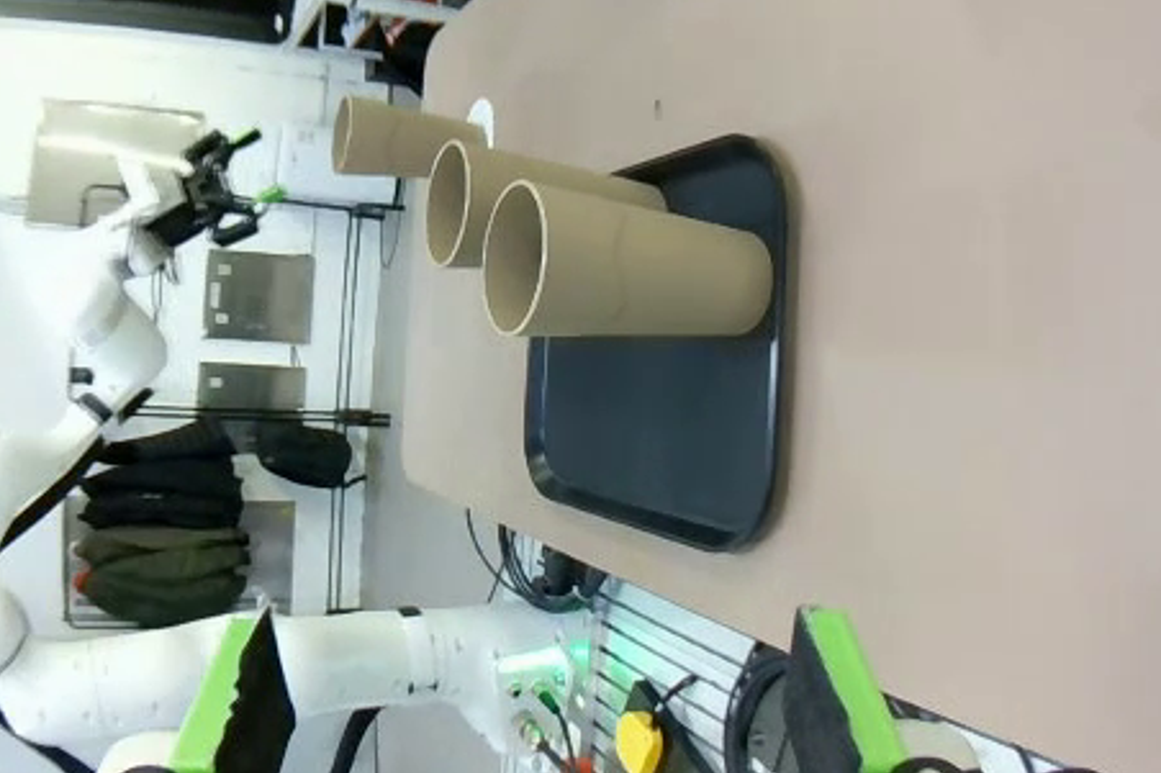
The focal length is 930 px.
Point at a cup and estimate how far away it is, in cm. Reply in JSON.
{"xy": [579, 268], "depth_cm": 47.8}
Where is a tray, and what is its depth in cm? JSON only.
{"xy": [653, 435], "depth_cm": 65.7}
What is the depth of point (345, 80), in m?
4.361
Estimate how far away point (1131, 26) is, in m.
0.315
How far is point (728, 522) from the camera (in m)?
0.571
